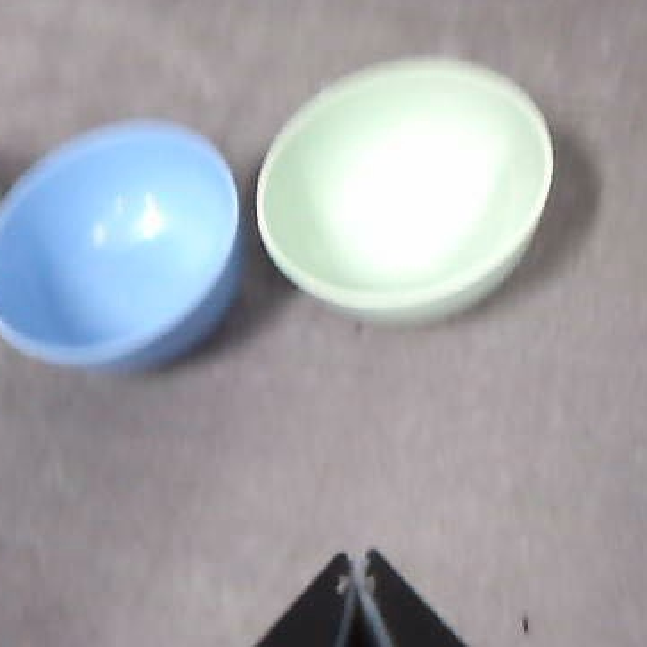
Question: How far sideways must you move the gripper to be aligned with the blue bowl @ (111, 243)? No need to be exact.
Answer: 136 millimeters left, more or less.

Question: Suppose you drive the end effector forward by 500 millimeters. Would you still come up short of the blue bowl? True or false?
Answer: False.

